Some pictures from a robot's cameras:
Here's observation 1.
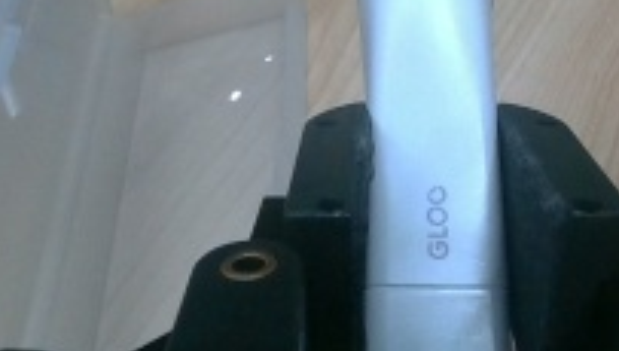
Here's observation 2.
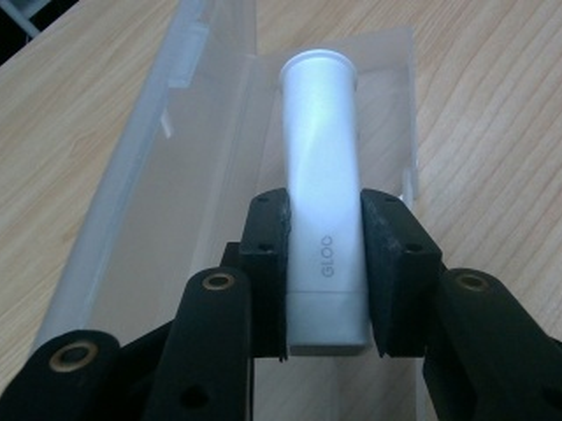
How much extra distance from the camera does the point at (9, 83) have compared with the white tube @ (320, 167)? In this image, the point at (9, 83) is behind the white tube @ (320, 167) by roughly 0.216 m.
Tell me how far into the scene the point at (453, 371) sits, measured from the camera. From the lens, the point at (453, 371) is about 0.061 m away.
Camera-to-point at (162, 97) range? Measured from the camera, the point at (162, 97) is 0.076 m away.
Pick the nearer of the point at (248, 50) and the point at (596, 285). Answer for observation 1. The nearer to the camera, of the point at (248, 50) and the point at (596, 285), is the point at (596, 285).
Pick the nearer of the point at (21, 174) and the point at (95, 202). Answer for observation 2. Out of the point at (21, 174) and the point at (95, 202), closest to the camera is the point at (95, 202).
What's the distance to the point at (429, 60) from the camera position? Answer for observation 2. The range from the camera to the point at (429, 60) is 0.171 m.
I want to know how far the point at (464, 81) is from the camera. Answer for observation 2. The distance from the camera to the point at (464, 81) is 0.158 m.
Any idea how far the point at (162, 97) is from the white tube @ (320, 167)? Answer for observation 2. As the crow flies, the point at (162, 97) to the white tube @ (320, 167) is 0.043 m.
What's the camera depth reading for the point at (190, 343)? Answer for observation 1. Measured from the camera, the point at (190, 343) is 0.063 m away.
